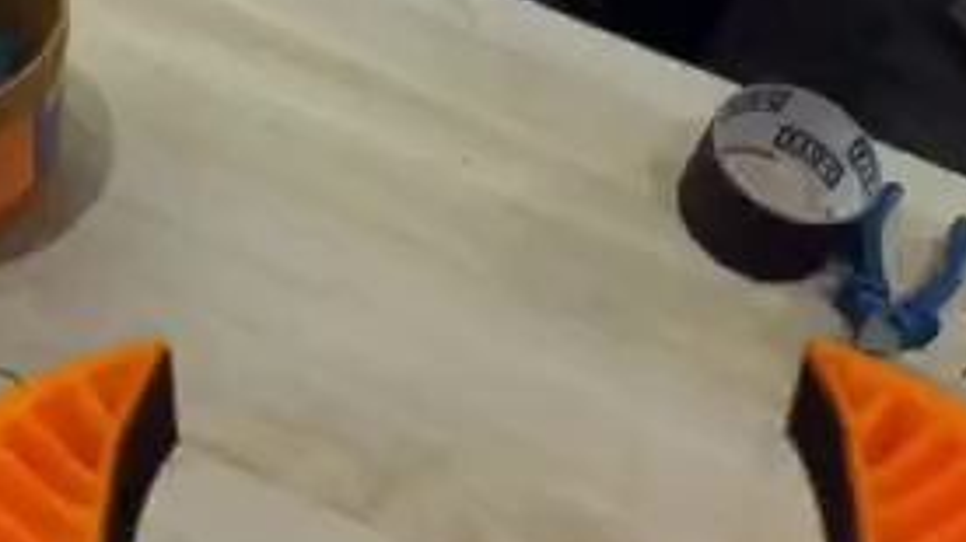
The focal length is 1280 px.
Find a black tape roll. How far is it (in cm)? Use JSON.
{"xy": [778, 183], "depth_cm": 58.9}
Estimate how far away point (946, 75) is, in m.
1.924
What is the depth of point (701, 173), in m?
0.594
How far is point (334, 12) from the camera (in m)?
0.652
